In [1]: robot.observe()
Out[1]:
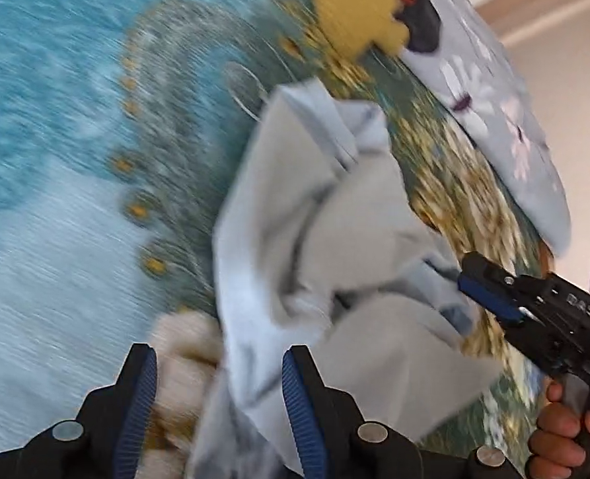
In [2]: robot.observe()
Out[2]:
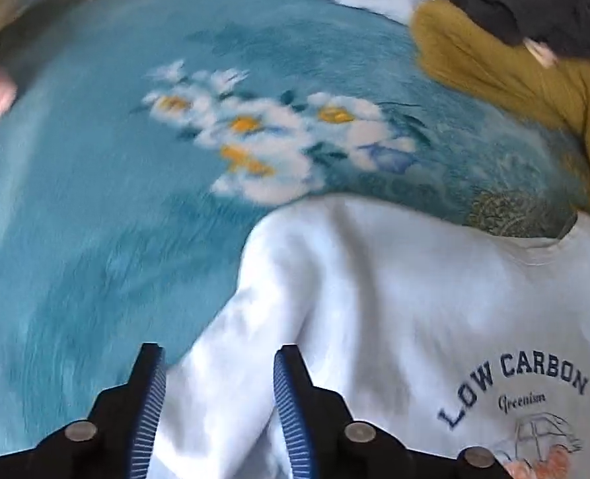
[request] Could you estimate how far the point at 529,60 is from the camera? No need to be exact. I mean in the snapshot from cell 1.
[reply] 99 inches
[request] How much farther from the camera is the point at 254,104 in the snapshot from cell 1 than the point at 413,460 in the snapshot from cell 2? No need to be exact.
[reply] 8 inches
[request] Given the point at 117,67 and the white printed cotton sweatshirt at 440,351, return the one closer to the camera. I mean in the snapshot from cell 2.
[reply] the white printed cotton sweatshirt at 440,351
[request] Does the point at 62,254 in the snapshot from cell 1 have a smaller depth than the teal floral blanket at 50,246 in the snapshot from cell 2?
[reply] yes
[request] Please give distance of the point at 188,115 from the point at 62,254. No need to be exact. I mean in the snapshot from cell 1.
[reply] 5 inches
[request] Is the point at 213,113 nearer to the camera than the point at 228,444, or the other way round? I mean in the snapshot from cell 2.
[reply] the point at 228,444
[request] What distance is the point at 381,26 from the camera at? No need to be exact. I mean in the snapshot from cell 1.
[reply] 15 inches
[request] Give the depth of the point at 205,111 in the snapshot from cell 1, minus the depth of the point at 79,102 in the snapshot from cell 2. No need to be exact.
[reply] -2 inches
